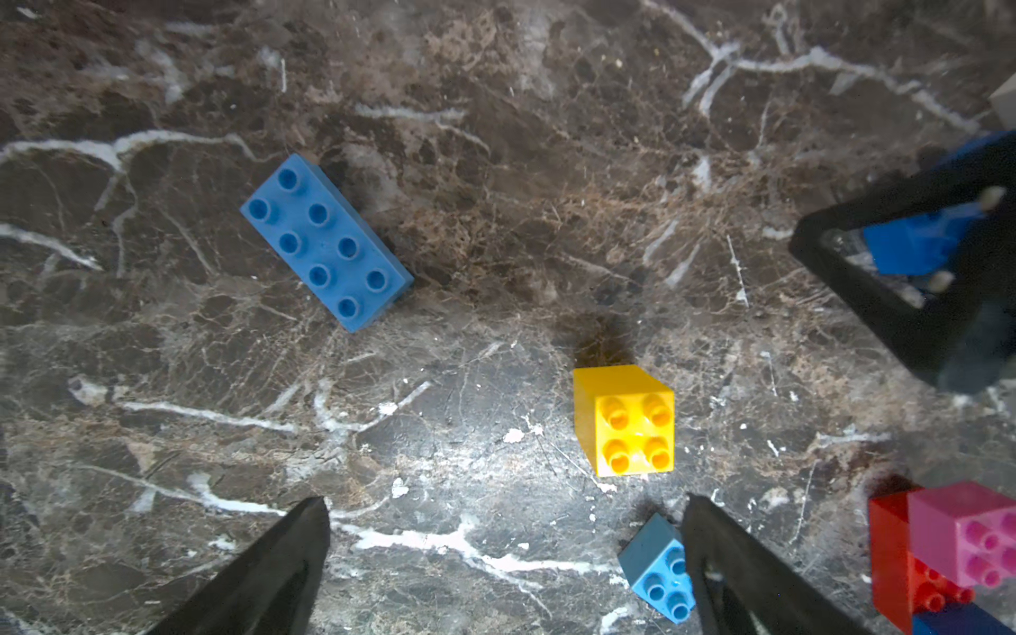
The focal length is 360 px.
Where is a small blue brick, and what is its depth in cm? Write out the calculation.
Pixel: (298, 208)
Edge pixels: (294, 271), (358, 214)
Span in pixels = sqrt((358 - 294)^2 + (271 - 214)^2) = 86 px
True span: about 3.4 cm
Depth = focal length * true span / span in pixels = 360 * 3.4 / 86 = 14.2 cm
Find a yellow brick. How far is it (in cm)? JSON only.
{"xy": [622, 402], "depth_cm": 13.8}
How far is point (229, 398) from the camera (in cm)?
17.0
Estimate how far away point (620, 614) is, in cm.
19.6
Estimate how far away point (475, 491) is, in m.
0.182
